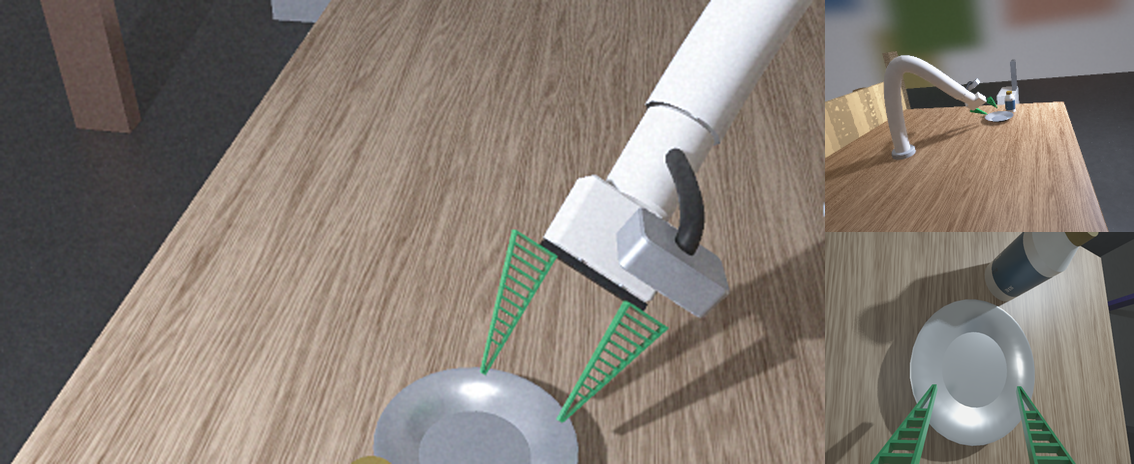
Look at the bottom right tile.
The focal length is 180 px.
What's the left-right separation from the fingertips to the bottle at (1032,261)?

Estimate: 5.0 cm to the right.

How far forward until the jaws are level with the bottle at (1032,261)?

Still 8.6 cm.

